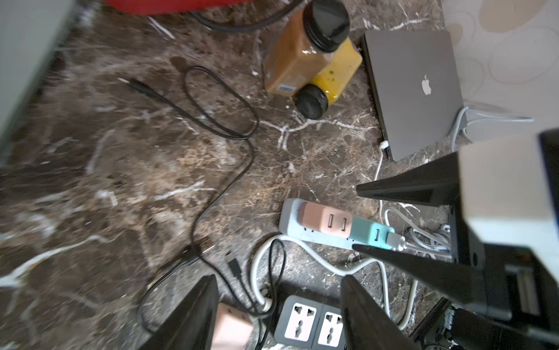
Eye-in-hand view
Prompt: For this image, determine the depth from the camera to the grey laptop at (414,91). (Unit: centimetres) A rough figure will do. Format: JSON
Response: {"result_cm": 38}

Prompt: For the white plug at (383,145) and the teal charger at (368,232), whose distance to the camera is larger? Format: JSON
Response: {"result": "white plug"}

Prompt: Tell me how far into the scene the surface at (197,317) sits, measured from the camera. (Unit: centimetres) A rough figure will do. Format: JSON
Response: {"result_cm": 7}

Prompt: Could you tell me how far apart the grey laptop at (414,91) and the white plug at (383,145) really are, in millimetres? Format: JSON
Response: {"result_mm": 142}

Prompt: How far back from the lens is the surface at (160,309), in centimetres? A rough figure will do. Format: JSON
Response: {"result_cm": 19}

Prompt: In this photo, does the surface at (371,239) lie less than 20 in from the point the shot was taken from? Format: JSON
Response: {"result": true}

